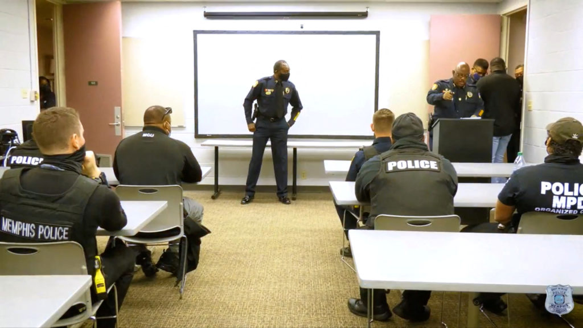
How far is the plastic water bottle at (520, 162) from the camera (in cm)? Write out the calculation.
Edges: (521, 151), (513, 171)
True span ~ 17.7 cm
Span in pixels = sqrt((521 - 513)**2 + (171 - 151)**2) = 22 px
Focal length ~ 520 px
Depth = focal length * true span / span in pixels = 520 * 17.7 / 22 = 418.4 cm
